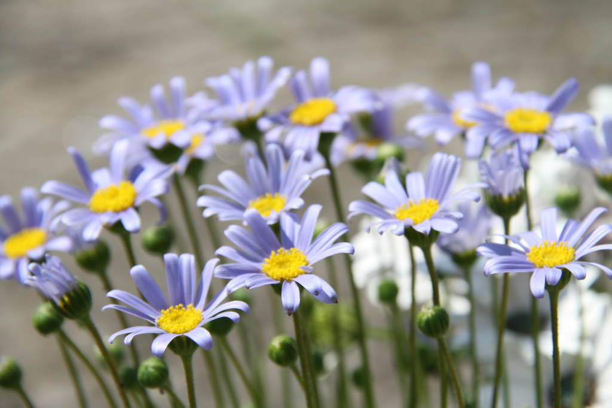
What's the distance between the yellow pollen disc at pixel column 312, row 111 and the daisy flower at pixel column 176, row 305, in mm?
67mm

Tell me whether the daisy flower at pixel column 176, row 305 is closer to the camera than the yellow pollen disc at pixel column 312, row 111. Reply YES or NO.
YES

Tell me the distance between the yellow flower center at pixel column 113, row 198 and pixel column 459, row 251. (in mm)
82mm

